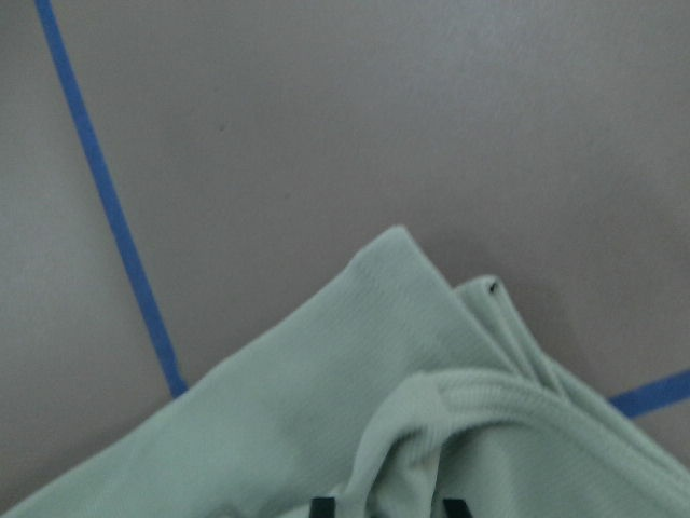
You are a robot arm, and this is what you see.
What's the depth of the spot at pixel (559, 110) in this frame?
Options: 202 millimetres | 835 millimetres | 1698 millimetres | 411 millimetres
202 millimetres

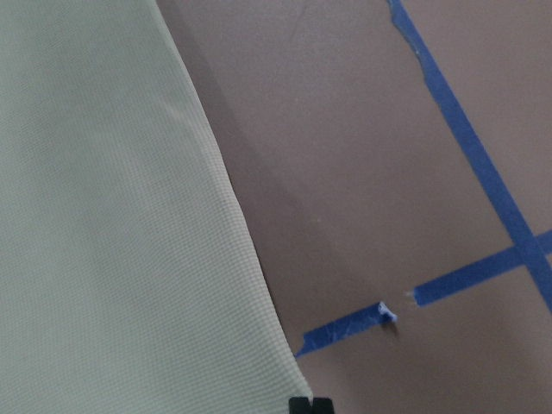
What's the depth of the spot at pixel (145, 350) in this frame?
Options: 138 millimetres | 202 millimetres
202 millimetres

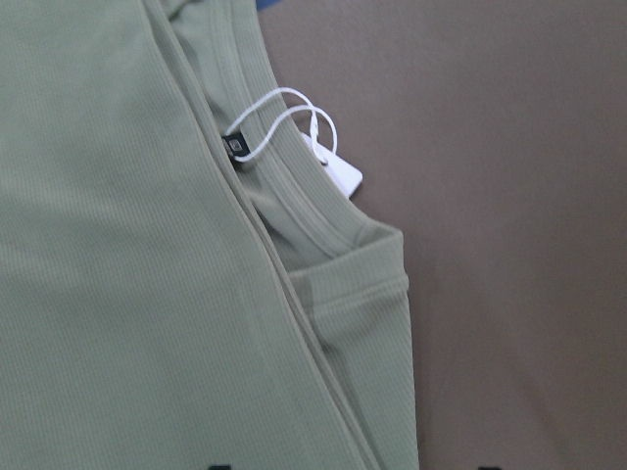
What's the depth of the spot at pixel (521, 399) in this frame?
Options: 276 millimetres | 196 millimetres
196 millimetres

